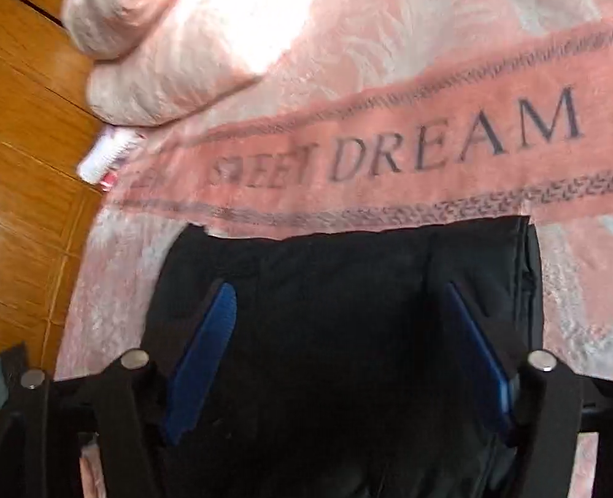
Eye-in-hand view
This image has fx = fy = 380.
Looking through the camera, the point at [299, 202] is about 0.34 metres away.
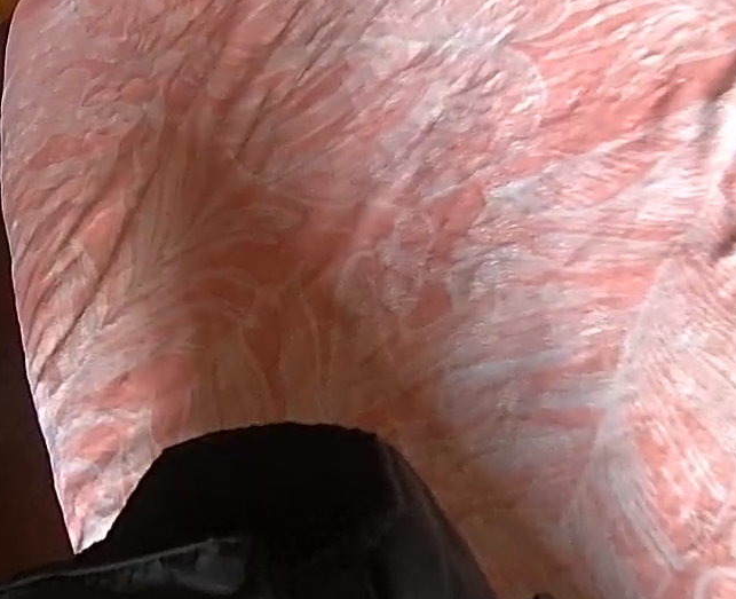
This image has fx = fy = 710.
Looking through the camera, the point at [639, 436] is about 0.32 metres away.
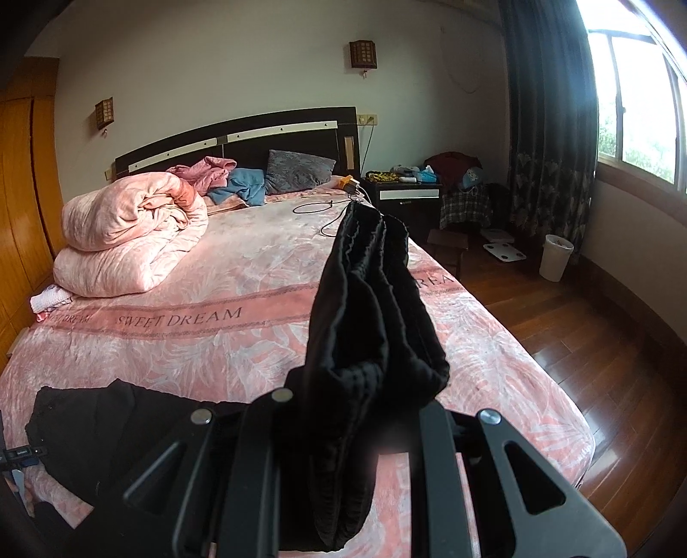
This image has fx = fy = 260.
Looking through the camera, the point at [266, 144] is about 1.65 metres away.
